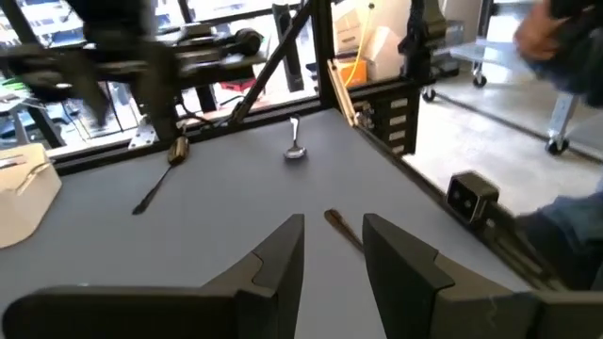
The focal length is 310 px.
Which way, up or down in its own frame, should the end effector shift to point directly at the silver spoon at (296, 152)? down
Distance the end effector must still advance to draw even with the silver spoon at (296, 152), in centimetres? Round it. 42
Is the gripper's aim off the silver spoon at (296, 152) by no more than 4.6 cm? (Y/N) N
